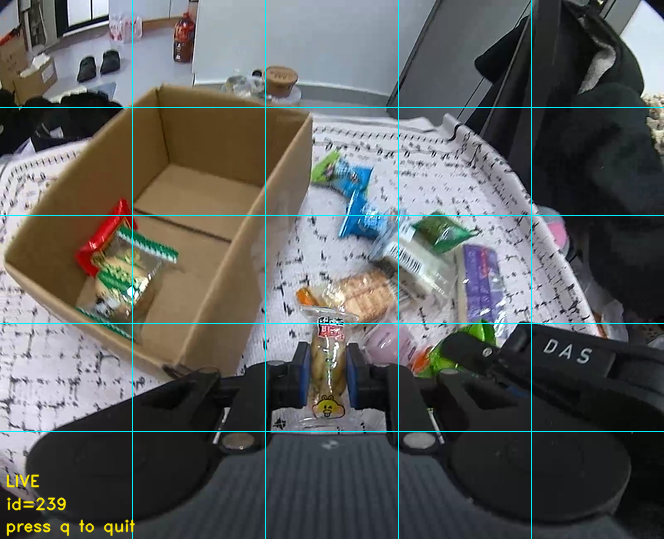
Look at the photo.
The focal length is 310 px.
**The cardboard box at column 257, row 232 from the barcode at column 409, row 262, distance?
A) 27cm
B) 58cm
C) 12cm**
C

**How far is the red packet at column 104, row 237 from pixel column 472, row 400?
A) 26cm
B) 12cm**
A

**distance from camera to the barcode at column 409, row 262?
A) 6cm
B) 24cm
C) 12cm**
B

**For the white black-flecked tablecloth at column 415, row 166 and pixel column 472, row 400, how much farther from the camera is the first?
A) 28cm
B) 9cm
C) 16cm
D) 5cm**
A

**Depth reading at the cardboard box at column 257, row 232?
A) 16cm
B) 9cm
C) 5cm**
A

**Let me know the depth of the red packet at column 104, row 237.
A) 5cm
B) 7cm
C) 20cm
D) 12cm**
C

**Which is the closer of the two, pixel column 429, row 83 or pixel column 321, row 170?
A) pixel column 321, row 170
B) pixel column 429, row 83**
A

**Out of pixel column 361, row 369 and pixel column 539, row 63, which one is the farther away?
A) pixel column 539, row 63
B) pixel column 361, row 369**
A

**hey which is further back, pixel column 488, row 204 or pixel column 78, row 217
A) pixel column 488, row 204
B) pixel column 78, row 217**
A

